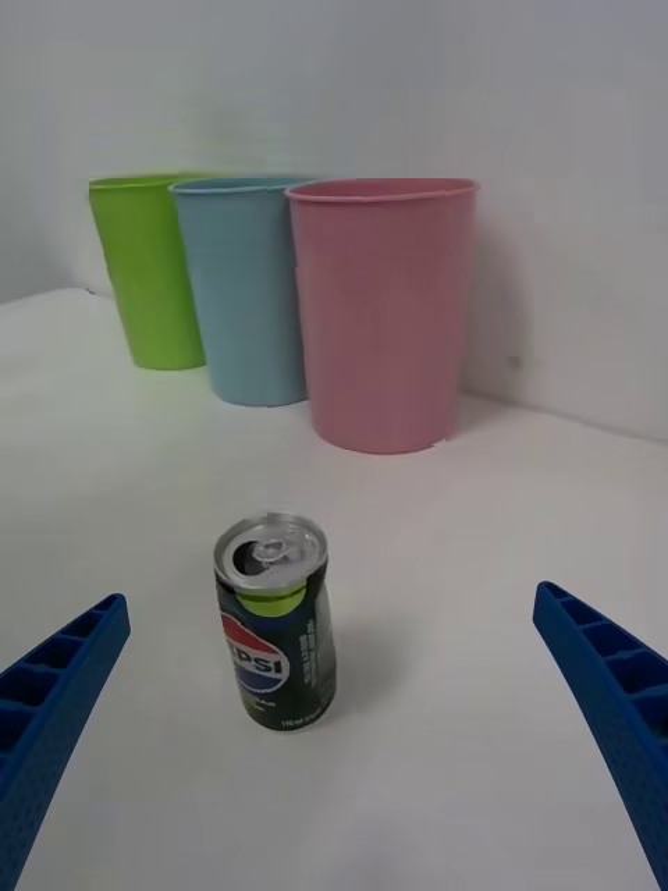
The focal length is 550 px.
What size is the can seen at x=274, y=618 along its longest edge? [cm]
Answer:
Around 11.5 cm long.
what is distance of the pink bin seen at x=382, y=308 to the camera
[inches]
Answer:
The camera is 17.3 in from the pink bin seen at x=382, y=308.
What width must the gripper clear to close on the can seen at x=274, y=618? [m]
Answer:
That'd be about 0.051 m.
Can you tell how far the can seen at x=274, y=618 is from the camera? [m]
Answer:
0.235 m.
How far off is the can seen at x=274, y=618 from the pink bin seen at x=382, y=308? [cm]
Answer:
The distance is about 28.5 cm.
